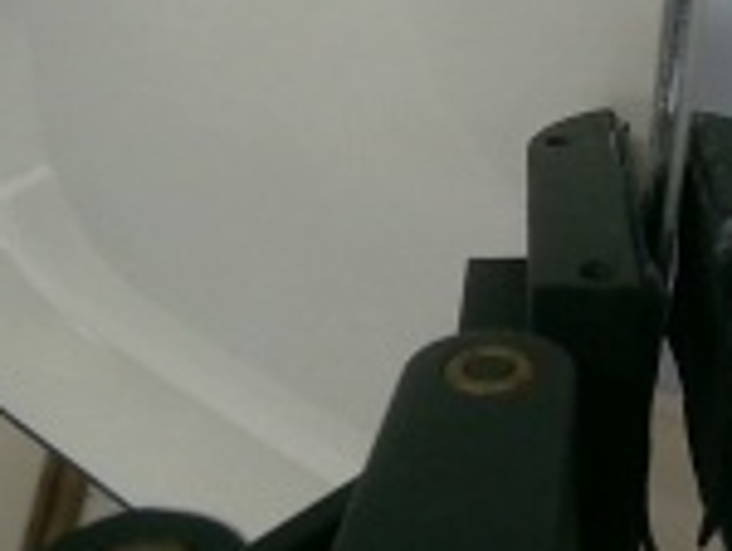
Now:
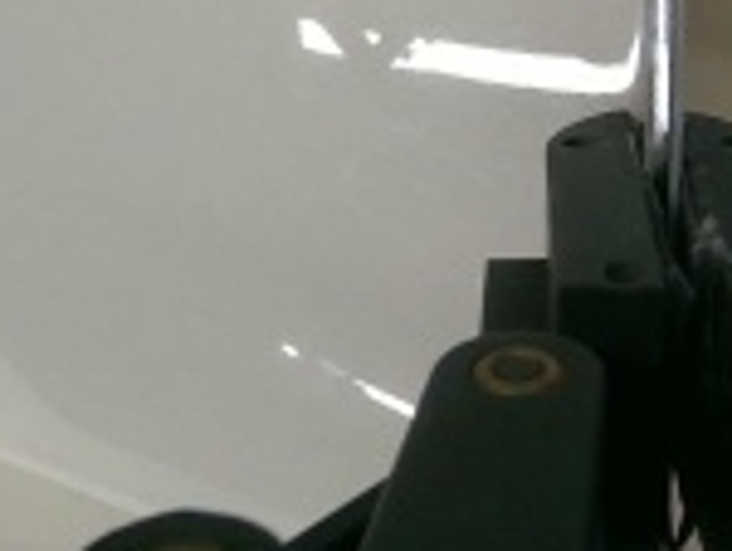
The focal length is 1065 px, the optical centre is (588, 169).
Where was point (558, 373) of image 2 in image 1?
on the gripper
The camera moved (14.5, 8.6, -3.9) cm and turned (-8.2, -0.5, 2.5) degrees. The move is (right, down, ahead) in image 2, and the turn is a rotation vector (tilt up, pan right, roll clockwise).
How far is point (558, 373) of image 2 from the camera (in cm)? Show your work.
Match in image 1: it moves with the camera, so can't triangulate
Estimated depth ≈ 7.1 cm
